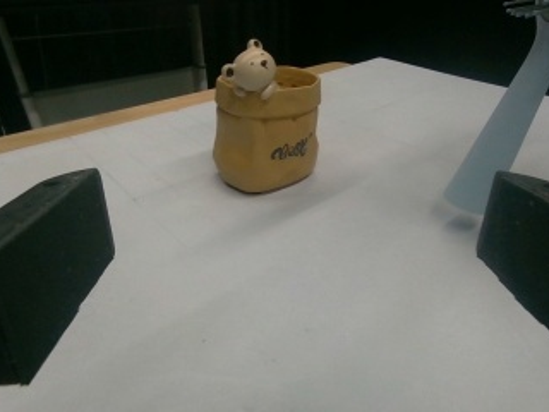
- Looking at the picture, what's the actual width of the pot? [mm] Digits only.
= 73
- I want to know how far the brush handle located at (515,112) is from the pot located at (268,141). [mm] Digits only.
= 150
- For my depth test, please say which of the brush handle and the pot is the farther object.
= pot
